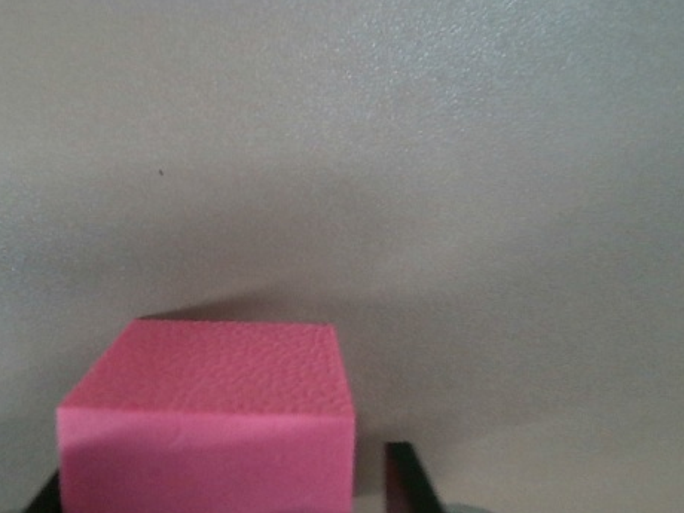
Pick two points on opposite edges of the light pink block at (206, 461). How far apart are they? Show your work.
Actual size ≈ 5.9 cm
Edges: (61, 461), (353, 461)
Size in pixels = 353 − 61 = 292 px
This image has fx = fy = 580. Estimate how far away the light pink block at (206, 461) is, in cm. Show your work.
Depth = focal length × actual size ÷ size in pixels = 580 × 5.9 ÷ 292 = 11.7 cm
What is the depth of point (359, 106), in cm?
16.1
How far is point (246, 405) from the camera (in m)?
0.121
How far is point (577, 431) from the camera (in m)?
0.177
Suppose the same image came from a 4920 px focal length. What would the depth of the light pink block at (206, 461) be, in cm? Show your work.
Depth = focal length × actual size ÷ size in pixels = 4920 × 5.9 ÷ 292 = 99.4 cm
